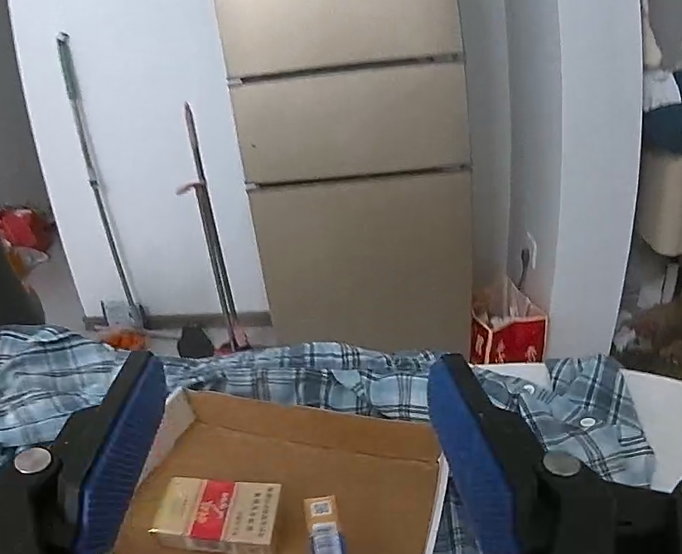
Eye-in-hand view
* **the surface at <117, 454> camera depth:** 8.0 cm
* **the surface at <19, 308> to the surface at <417, 177> dist:** 96.0 cm
* **sensor-to-surface at <19, 308> distance:** 99.7 cm
* **extra camera distance the surface at <586, 352> compared to the surface at <417, 177>:** 33.2 cm
